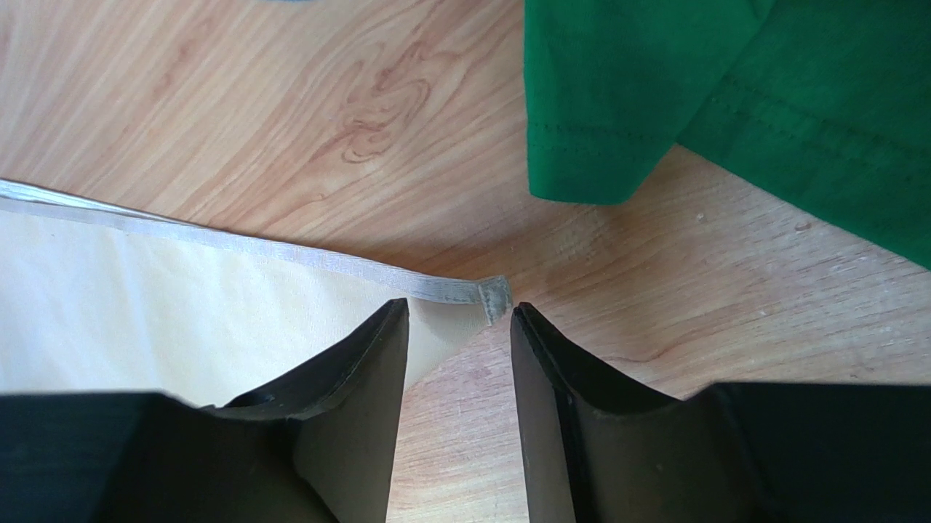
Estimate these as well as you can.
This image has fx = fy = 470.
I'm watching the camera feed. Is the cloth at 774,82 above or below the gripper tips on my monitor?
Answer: above
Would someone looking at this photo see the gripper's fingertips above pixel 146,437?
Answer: yes
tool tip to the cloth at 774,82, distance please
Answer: about 10.5 centimeters
